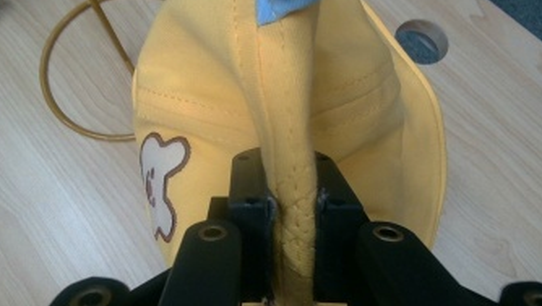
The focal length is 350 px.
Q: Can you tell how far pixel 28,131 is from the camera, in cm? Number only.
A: 29.5
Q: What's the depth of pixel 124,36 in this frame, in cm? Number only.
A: 33.0
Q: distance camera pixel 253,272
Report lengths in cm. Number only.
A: 8.1
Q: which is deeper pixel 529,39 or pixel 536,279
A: pixel 529,39
